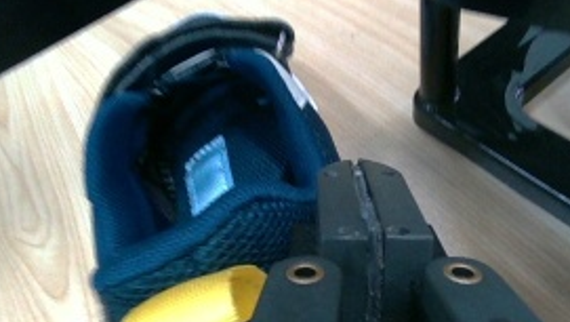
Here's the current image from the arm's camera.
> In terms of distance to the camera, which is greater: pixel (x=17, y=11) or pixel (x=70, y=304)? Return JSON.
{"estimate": "pixel (x=17, y=11)"}
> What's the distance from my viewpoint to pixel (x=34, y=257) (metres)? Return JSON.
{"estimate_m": 0.233}
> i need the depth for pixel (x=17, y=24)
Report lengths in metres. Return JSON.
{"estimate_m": 0.981}
